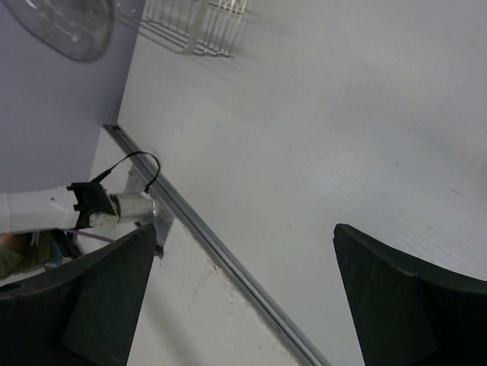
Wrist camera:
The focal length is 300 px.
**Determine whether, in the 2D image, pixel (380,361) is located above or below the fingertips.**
below

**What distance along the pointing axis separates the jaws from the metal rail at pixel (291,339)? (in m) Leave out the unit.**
0.040

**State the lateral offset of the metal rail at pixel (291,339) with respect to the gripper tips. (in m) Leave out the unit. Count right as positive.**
0.068

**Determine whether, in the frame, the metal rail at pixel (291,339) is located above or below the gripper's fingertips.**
below

